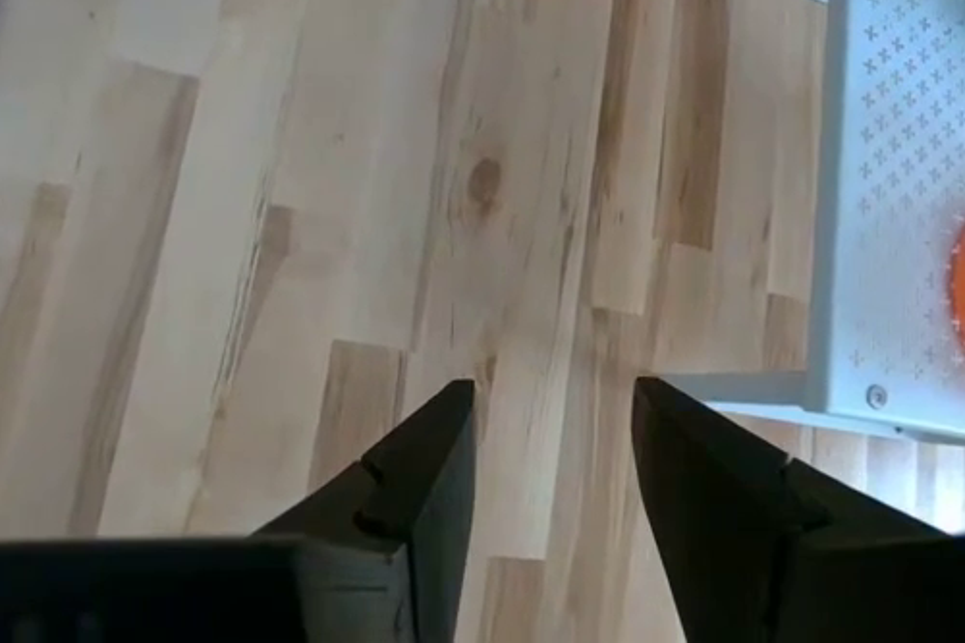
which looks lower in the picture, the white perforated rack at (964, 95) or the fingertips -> the fingertips
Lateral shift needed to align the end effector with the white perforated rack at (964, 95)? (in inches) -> 8.1 right
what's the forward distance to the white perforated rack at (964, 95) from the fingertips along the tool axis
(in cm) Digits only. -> 21.0
